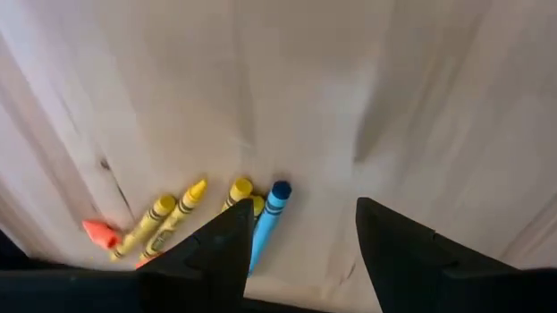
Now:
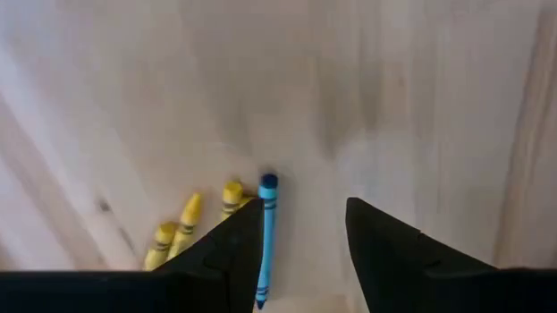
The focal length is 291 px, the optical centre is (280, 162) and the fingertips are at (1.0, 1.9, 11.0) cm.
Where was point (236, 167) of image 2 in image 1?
[249, 165]
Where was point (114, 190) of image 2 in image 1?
[120, 153]
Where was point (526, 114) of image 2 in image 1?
out of view
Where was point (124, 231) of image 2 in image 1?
[122, 192]
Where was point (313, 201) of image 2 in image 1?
[321, 213]
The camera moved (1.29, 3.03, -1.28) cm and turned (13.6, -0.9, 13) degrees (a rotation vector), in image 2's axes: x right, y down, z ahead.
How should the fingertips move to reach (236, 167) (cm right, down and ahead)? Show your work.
Match in image 1: (249, 165)
Lens distortion: small
With the camera's turn undone = (249, 165) rotated by (-13.6, 0.9, -13) degrees = (262, 242)
Shift in y = 242 - 167 = 75 px
Pixels from centre = 242 - 162 = 80 px
Depth = (focal length * move down - pixels from centre * move ahead) / shift = (291 * 3.03 - 80 * (-1.28)) / 75 = (881.73 - (-102.4)) / 75 = 984.13 / 75 = 13.1 cm
Right of the camera = (x - centre x) * depth / focal length = (236 - 280) * 13.1 / 291 = -2.0 cm
Down from the camera = (y - centre y) * depth / focal length = (167 - 162) * 13.1 / 291 = 0.2 cm
Offset = (right, down, depth) - fingertips = (-2.0, 0.2, 13.1) - (1.0, 1.9, 11.0) = (-3.0, -1.7, 2.1) cm
Would closing now pinch that exact spot? no
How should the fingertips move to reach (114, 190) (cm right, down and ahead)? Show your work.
Match in image 1: (120, 153)
Lens distortion: small
With the camera's turn undone = (120, 153) rotated by (-13.6, 0.9, -13) degrees = (130, 259)
Shift in y = 259 - 190 = 69 px
Pixels from centre = 259 - 162 = 97 px
Depth = (focal length * move down - pixels from centre * move ahead) / shift = (291 * 3.03 - 97 * (-1.28)) / 69 = (881.73 - (-124.16)) / 69 = 1005.89 / 69 = 14.6 cm
Right of the camera = (x - centre x) * depth / focal length = (114 - 280) * 14.6 / 291 = -8.3 cm
Down from the camera = (y - centre y) * depth / focal length = (190 - 162) * 14.6 / 291 = 1.4 cm
Offset = (right, down, depth) - fingertips = (-8.3, 1.4, 14.6) - (1.0, 1.9, 11.0) = (-9.3, -0.5, 3.6) cm
Would closing now pinch that exact spot? no
